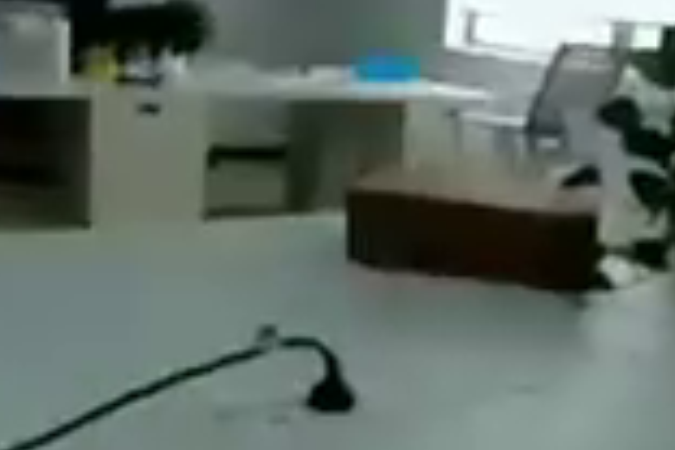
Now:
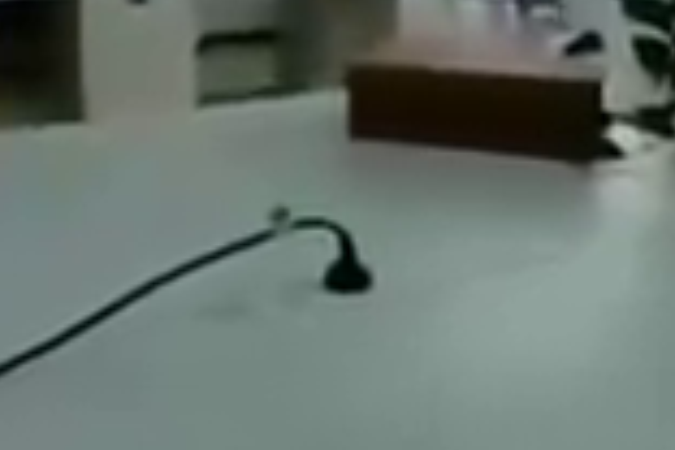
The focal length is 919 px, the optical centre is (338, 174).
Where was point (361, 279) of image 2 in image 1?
[344, 399]
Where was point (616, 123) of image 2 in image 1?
[610, 256]
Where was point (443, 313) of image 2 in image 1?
[423, 437]
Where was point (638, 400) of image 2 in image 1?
out of view
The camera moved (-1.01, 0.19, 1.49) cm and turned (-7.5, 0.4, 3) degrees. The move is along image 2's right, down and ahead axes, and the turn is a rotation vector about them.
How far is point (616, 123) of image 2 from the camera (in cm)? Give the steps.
Match in image 1: (610, 256)
Lens distortion: too large to triangulate
Depth by eye ≈ 105.1 cm
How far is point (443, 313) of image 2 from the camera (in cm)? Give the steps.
Match in image 1: (423, 437)
Lens distortion: too large to triangulate
Depth by eye ≈ 66.7 cm
